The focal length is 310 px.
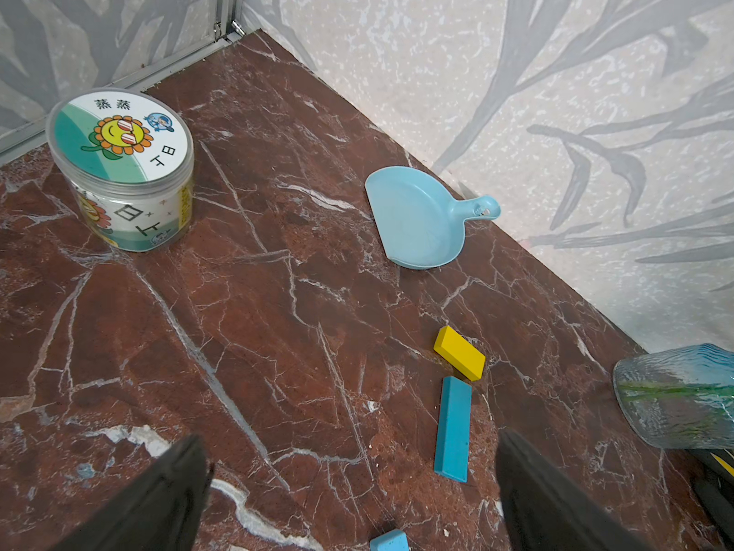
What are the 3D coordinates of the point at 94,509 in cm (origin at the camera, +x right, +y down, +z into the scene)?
(-17.4, 14.0, 18.7)

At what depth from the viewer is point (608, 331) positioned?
567mm

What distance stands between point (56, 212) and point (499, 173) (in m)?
0.539

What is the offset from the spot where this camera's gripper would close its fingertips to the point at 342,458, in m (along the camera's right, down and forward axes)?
(-0.016, 0.101, 0.177)

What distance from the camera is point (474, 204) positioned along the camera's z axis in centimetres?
46.3

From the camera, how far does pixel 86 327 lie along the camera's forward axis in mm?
219

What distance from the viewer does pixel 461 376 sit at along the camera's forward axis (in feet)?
1.220

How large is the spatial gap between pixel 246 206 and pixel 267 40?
0.287 meters

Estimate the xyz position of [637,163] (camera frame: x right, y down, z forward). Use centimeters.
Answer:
(35.8, -13.9, 43.3)

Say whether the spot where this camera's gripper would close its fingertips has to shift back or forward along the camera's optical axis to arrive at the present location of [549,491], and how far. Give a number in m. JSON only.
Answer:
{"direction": "back", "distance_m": 0.023}

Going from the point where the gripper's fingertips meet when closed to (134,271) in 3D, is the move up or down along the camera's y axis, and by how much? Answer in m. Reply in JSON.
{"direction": "up", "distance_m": 0.053}

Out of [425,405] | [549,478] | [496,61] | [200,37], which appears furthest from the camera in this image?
[200,37]

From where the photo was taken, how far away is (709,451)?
1.682ft

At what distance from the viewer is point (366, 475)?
276 millimetres

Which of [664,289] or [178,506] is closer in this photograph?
[178,506]

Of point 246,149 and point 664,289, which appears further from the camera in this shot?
point 664,289

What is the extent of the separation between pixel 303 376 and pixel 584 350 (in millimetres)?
463

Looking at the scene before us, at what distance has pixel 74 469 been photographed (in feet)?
0.619

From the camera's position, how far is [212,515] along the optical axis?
214mm

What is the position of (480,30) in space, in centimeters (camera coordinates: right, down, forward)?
(13.9, -28.1, 38.7)

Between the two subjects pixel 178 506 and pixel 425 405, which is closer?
pixel 178 506

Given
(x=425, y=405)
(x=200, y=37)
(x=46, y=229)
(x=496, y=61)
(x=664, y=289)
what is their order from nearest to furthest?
(x=46, y=229), (x=425, y=405), (x=496, y=61), (x=200, y=37), (x=664, y=289)

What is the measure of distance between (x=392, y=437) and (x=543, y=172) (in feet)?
1.360

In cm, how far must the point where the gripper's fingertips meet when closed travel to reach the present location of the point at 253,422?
18.8

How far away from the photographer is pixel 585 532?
0.063m

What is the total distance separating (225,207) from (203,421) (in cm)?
19.0

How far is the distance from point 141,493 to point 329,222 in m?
0.320
